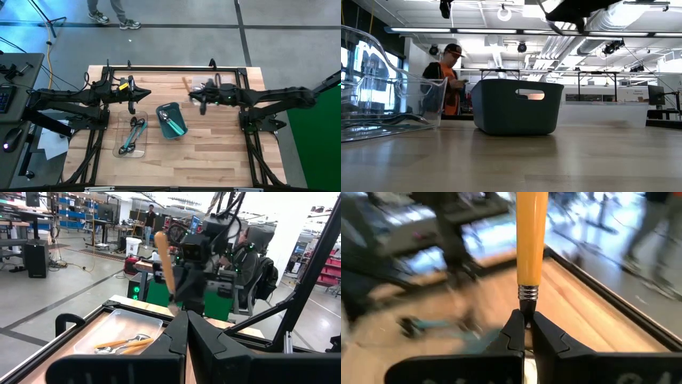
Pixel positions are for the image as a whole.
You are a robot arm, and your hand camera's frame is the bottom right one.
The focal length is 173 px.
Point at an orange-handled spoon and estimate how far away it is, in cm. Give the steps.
Location: (532, 235)
Edge pixels: (517, 254), (542, 254)
Span in the image = 542 − 517 = 25 px
Physical span ≈ 1.4 cm
Distance = focal length × physical span / span in the image = 173 × 1.4 / 25 = 9.7 cm
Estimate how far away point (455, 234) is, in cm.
56.5
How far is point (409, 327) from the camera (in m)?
0.473
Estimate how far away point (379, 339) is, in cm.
47.8
